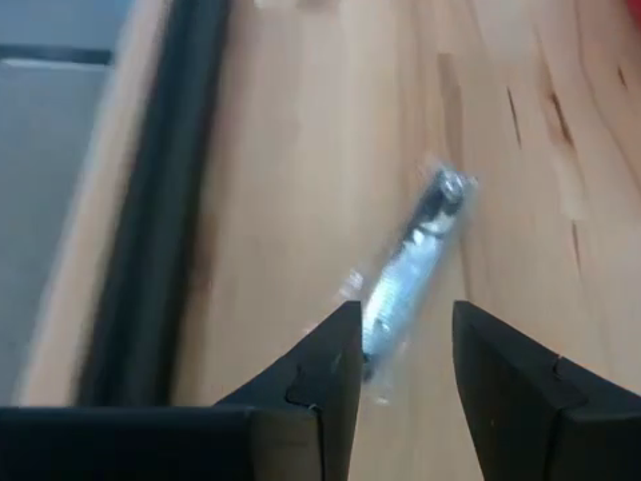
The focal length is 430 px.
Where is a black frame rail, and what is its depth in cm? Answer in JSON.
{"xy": [158, 201], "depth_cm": 14.4}
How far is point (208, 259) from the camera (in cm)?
15.1
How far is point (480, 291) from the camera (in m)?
0.15
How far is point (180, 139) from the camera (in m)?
0.16
